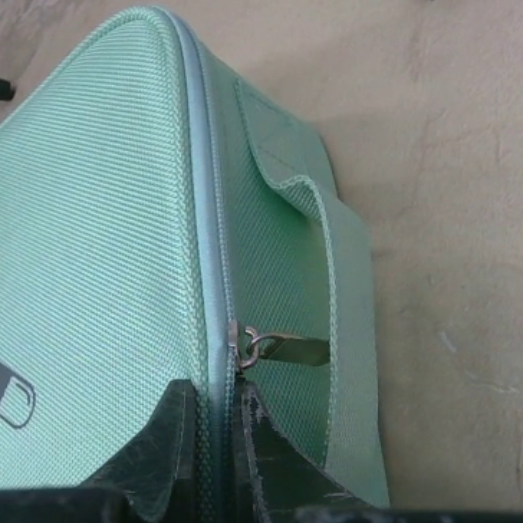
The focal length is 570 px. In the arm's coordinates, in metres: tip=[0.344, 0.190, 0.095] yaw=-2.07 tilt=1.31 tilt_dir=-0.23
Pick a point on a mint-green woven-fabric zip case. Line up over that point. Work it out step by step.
Mint-green woven-fabric zip case: pixel (148, 206)
Where the gripper would land: (370, 426)
Gap right in the image: about -0.008 m
Gap up in the image: about 0.050 m
Image right, in the arm's axes = (cos(yaw), sin(yaw)) = (cos(-2.07), sin(-2.07)) = (-0.479, -0.878)
Image up, in the arm's axes = (-sin(yaw), cos(yaw)) = (0.878, -0.479)
Move = gap right * image right + gap up * image up = -0.008 * (-0.479, -0.878) + 0.050 * (0.878, -0.479) = (0.048, -0.017) m
New position = tip + move = (0.344, 0.190) + (0.048, -0.017) = (0.392, 0.173) m
Length of the move = sqrt(0.048^2 + (-0.017)^2) = 0.051 m
Lined up already (within 0.02 m)? 0.051 >= 0.02, so no
